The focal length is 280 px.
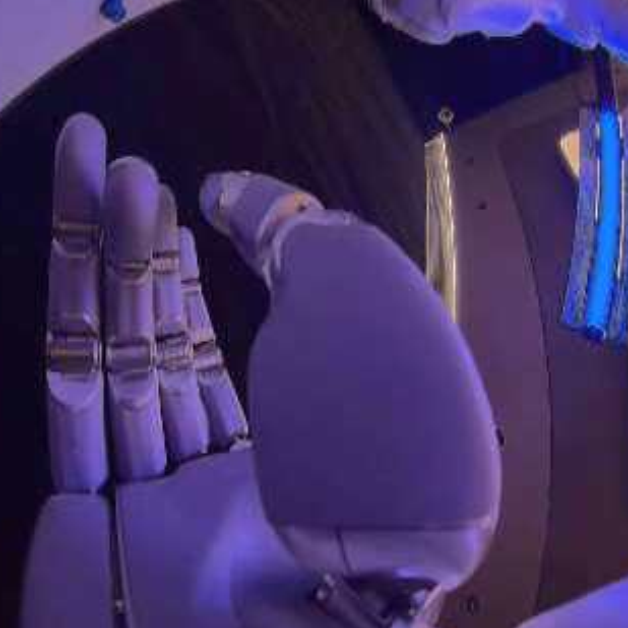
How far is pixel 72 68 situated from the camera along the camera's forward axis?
15.1 centimetres

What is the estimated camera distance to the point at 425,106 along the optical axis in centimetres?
242.8

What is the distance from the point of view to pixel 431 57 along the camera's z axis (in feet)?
6.722

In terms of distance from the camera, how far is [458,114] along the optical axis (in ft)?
7.783

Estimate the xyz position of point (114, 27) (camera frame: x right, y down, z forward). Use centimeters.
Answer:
(-20.3, -25.2, 17.4)

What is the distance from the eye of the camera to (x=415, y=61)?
2.114 meters

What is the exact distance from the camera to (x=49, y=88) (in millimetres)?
136

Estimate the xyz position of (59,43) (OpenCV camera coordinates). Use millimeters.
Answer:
(-210, -190, 117)

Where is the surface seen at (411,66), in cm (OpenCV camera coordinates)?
(103.3, -184.9, 215.2)

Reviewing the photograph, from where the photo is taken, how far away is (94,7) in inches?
4.90

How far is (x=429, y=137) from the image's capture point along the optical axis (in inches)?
105.16

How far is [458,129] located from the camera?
2401 millimetres
